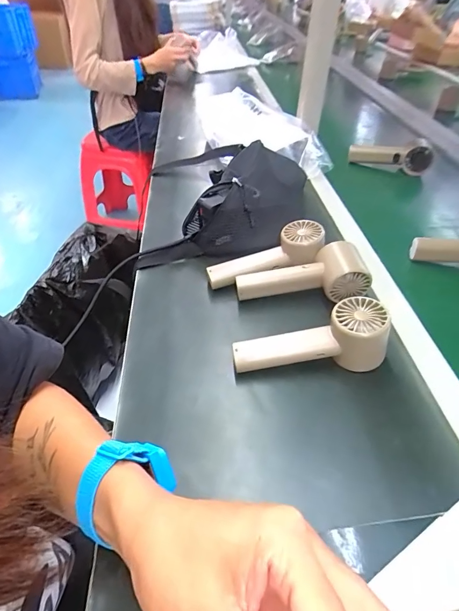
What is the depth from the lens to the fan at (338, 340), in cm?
38.8
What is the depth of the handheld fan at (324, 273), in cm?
44.9
